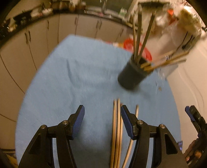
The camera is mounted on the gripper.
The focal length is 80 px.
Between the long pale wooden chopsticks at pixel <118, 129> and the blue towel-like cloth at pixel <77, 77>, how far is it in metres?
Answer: 0.183 m.
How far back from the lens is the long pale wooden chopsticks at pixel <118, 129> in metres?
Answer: 0.176 m.
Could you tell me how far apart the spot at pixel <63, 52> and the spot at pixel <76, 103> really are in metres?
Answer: 0.215 m.
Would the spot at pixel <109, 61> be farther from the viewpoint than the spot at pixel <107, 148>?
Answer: Yep.
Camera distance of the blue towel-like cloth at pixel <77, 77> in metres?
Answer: 0.228 m.
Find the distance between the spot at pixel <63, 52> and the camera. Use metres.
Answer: 0.268 m.
